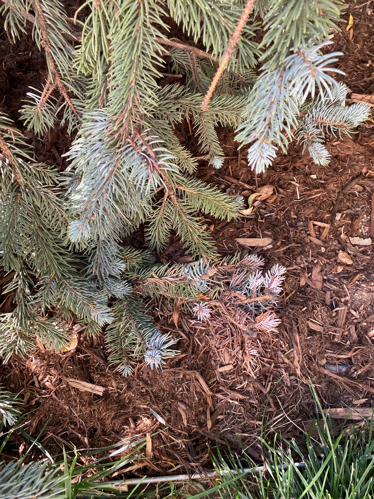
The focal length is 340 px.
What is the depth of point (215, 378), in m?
0.56
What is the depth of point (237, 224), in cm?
60.5
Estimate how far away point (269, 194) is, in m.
0.62
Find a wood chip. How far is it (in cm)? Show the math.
Location: (86, 386)
Opposite edges: (66, 380), (103, 391)
Size in the image = sqrt((103 - 66)**2 + (391 - 380)**2) = 39 px
Real size ~ 6.2 cm
Depth = focal length * real size / size in the image = 340 * 6.2 / 39 = 54.1 cm
